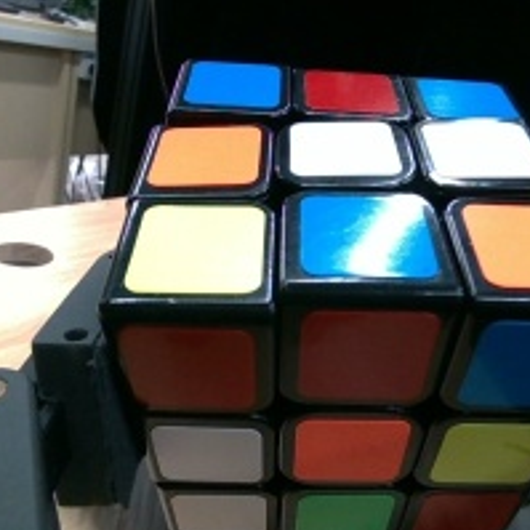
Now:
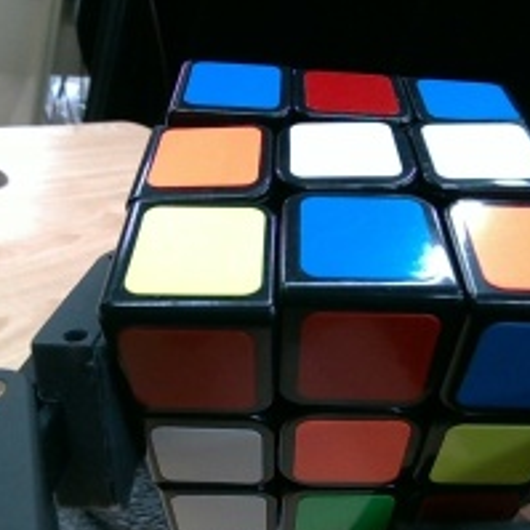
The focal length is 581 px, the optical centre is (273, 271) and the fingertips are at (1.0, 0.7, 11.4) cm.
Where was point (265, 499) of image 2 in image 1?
[392, 496]
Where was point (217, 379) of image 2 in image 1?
[330, 371]
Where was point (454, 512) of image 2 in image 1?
[516, 499]
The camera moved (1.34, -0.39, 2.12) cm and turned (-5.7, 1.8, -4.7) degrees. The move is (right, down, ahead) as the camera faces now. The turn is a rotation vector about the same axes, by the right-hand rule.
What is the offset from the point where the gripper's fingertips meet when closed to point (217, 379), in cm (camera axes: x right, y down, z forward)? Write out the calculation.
Match in image 1: (330, 371)
Lens distortion: small
With the camera's turn undone = (330, 371) rotated by (5.7, -1.8, 4.7) degrees = (305, 316)
Disparity in x = 305 − 217 = 88 px
Pixels from centre = 305 − 273 = 32 px
Depth = (focal length × move right − pixels from centre × move ahead) / disparity = (581 × 1.34 − 32 × 2.12) / 88 = (778.54 − 67.84) / 88 = 710.7 / 88 = 8.1 cm
Right of the camera = (x − centre x) × depth / focal length = (217 − 273) × 8.1 / 581 = -0.8 cm
Down from the camera = (y − centre y) × depth / focal length = (379 − 271) × 8.1 / 581 = 1.5 cm
From the fingertips = (right, down, depth) − fingertips = (-0.8, 1.5, 8.1) − (1.0, 0.7, 11.4) = (-1.8, 0.8, -3.3) cm
Between the fingers? maybe
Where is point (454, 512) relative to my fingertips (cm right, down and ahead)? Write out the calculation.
Match in image 1: (516, 499)
Lens distortion: small
With the camera's turn undone = (516, 499) rotated by (5.7, -1.8, 4.7) degrees = (471, 450)
Disparity in y = 450 − 512 = -62 px
Pixels from centre = 450 − 271 = 179 px
Depth = (focal length × move down − pixels from centre × move ahead) / disparity = (581 × (-0.39) − 179 × 2.12) / (-62) = (-226.59 − 379.48) / (-62) = -606.07 / (-62) = 9.8 cm
Right of the camera = (x − centre x) × depth / focal length = (454 − 273) × 9.8 / 581 = 3.1 cm
Down from the camera = (y − centre y) × depth / focal length = (512 − 271) × 9.8 / 581 = 4.1 cm
From the fingertips = (right, down, depth) − fingertips = (3.1, 4.1, 9.8) − (1.0, 0.7, 11.4) = (2.1, 3.4, -1.6) cm
Between the fingers? no
